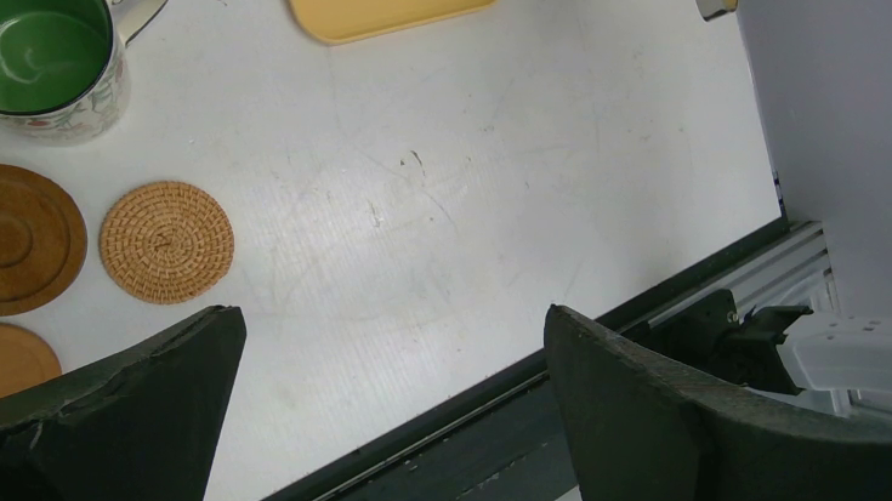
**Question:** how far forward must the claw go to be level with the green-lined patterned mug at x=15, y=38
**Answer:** 27.6 cm.

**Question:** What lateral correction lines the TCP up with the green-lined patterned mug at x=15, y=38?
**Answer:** Left 27.5 cm.

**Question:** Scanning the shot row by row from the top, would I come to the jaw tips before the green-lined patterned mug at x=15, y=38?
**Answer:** No.

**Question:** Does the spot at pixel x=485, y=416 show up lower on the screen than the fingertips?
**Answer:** Yes.

